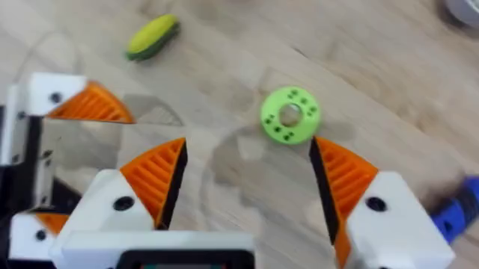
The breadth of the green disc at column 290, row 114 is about 89 mm.
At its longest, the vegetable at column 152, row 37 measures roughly 94 mm.
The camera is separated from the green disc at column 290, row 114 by 427 mm.
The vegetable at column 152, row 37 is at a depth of 403 mm.
